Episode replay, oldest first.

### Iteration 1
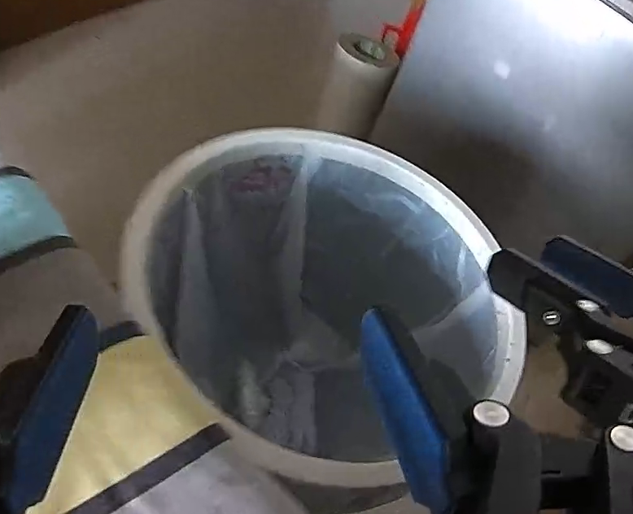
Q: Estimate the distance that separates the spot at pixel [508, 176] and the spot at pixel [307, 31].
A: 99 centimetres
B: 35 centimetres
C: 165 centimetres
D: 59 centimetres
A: A

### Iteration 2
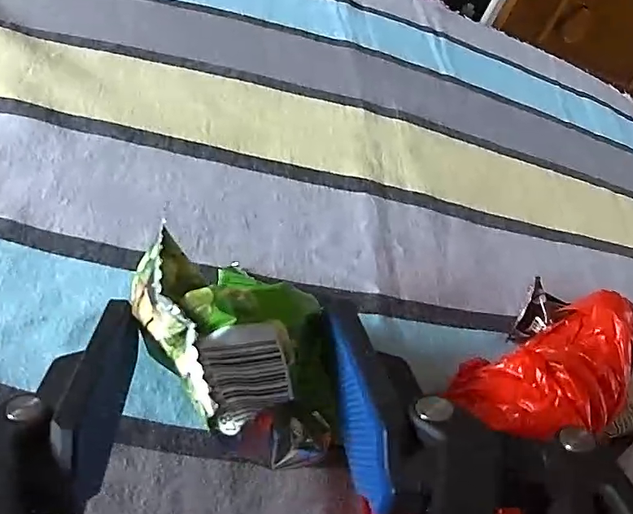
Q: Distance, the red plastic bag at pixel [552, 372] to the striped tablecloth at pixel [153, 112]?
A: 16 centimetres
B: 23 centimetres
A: A
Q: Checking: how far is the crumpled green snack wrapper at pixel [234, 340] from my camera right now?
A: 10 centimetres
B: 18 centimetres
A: A
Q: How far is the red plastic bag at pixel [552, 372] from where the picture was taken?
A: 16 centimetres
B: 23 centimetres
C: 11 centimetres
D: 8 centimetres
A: C
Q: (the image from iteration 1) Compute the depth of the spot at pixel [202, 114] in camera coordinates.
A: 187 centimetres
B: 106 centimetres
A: B
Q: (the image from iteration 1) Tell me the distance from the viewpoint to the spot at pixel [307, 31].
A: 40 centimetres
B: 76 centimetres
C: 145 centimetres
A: C
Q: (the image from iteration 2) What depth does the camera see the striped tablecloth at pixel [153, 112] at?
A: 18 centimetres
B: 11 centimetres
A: A
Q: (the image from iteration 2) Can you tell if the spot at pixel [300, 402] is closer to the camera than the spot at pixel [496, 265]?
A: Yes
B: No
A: A
